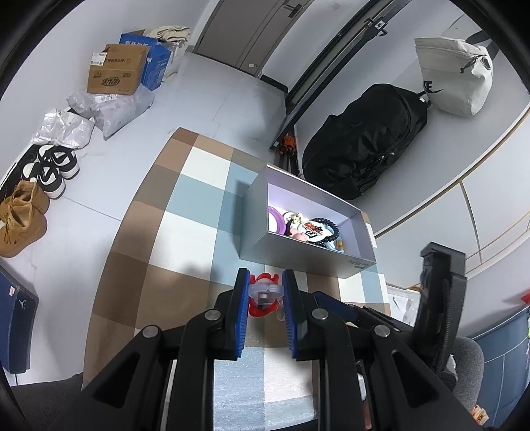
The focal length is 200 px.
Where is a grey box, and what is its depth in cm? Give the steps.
Location: (275, 187)
Endpoints: (301, 271), (318, 187)
Span in pixels = √((318 − 301)² + (271 − 187)²) = 86 px
Physical span ≈ 11.4 cm
Depth = focal length × physical span ÷ span in pixels = 200 × 11.4 ÷ 86 = 26.5 cm
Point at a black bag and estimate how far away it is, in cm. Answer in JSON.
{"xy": [344, 159], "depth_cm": 52.0}
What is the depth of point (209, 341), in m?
0.07
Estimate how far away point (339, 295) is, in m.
0.27
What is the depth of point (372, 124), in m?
0.44
